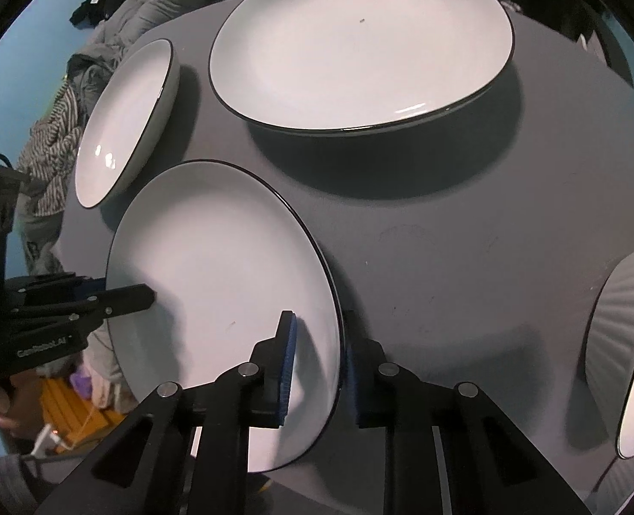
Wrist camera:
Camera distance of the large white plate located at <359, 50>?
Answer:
4.5 in
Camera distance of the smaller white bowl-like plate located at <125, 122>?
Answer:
7.7 in
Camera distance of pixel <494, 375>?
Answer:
3.8 in
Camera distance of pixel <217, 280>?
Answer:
5.5 in
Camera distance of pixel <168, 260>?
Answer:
5.7 in
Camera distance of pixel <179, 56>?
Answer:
7.1 in
